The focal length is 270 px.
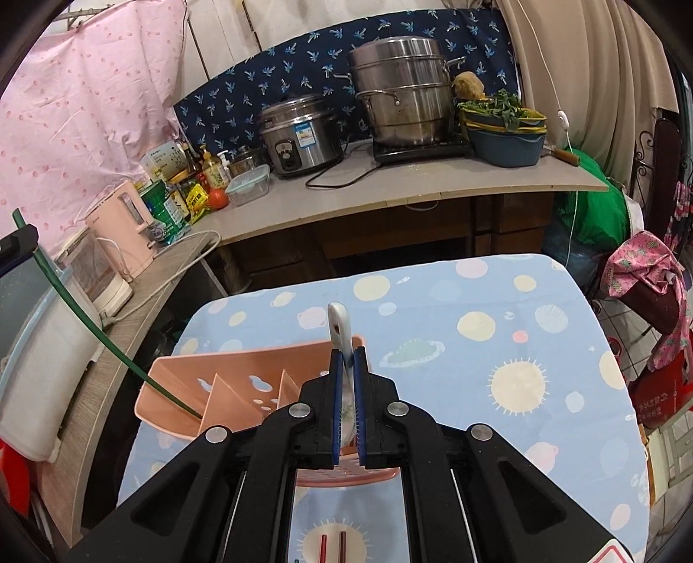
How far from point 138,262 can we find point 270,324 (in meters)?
0.51

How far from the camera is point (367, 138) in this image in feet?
3.24

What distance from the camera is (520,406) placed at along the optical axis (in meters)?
0.21

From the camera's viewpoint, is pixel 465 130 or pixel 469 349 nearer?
pixel 469 349

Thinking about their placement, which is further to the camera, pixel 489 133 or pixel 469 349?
pixel 489 133

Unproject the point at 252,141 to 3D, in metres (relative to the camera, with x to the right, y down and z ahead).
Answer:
(-0.425, -0.661, 1.002)

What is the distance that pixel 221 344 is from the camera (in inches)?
15.49

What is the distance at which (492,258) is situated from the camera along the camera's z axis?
367 mm

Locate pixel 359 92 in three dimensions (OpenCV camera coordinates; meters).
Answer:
(0.030, -0.556, 0.601)

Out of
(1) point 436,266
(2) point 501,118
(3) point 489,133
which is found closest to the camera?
(1) point 436,266

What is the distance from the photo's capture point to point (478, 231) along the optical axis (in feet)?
2.28

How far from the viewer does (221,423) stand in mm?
172

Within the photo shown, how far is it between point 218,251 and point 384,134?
588 mm

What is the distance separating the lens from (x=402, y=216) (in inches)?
25.71

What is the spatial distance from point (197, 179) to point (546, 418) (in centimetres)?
116.2

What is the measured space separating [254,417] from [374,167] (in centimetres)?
69.5

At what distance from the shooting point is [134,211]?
1.763 ft

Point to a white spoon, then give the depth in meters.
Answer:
(338, 322), 0.110 meters

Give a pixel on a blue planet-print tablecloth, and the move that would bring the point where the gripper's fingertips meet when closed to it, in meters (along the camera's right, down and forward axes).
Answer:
(498, 346), offset (0.167, 0.026, 0.134)
